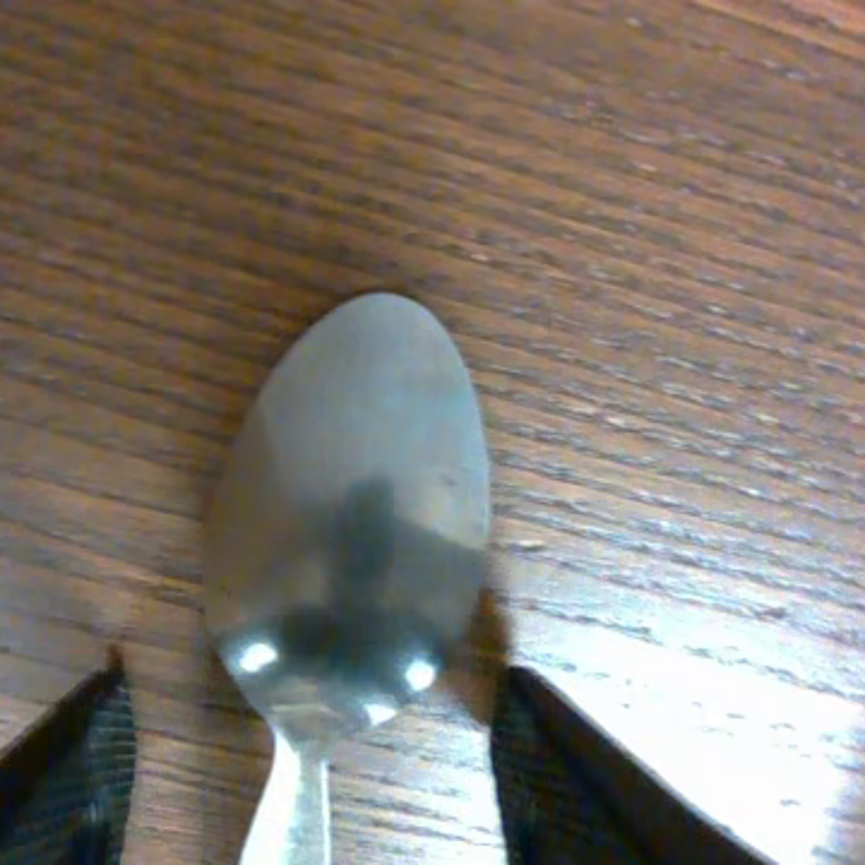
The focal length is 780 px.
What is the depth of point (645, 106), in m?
0.078
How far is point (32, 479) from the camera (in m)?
0.089
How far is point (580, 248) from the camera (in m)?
0.082
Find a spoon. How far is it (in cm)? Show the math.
Pixel: (347, 532)
Endpoints: (207, 579), (481, 579)
Span in the image = 481 − 207 = 274 px
Real span ≈ 2.8 cm
Distance = focal length × real span ÷ span in the image = 780 × 2.8 ÷ 274 = 8.0 cm
